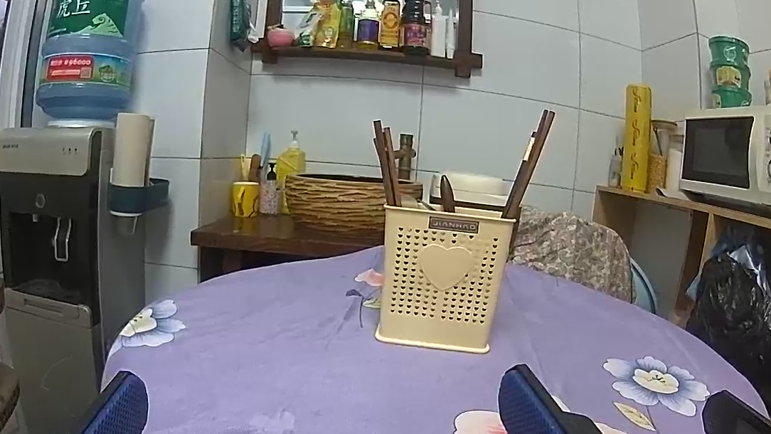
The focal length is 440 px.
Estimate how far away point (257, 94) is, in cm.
143.5
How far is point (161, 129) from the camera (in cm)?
108.9
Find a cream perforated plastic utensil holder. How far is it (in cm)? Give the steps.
Location: (447, 262)
Edges: (383, 271), (500, 284)
Size in pixels = sqrt((500 - 383)^2 + (284 - 271)^2) = 118 px
True size ≈ 12.9 cm
Depth = focal length * true size / size in pixels = 440 * 12.9 / 118 = 48.1 cm
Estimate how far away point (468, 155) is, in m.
1.404
